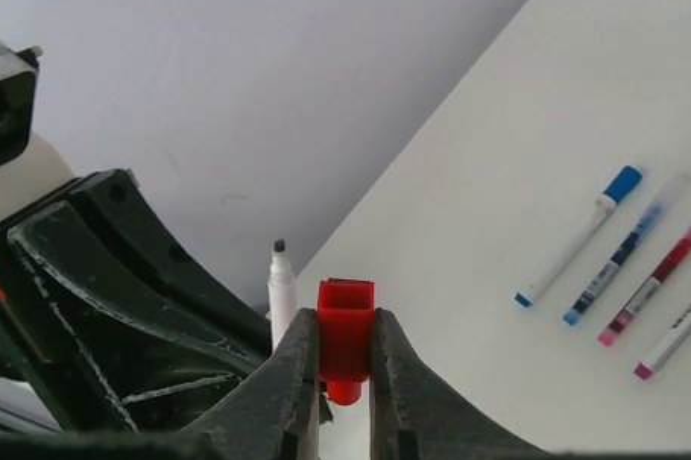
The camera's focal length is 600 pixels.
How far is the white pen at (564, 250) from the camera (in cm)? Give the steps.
Physical size ≈ 14.3 cm
Edge pixels: (520, 302), (635, 169)
Size in the image = √((635 - 520)² + (302 - 169)²) = 176 px
Depth = focal length × physical size / size in the image = 600 × 14.3 / 176 = 48.8 cm
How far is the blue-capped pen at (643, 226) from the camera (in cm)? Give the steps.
Physical size ≈ 14.8 cm
Edge pixels: (570, 324), (685, 173)
Size in the image = √((685 - 570)² + (324 - 173)²) = 190 px
Depth = focal length × physical size / size in the image = 600 × 14.8 / 190 = 46.7 cm
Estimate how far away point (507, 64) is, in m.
0.729
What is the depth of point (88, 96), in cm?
69.6
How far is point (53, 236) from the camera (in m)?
0.200
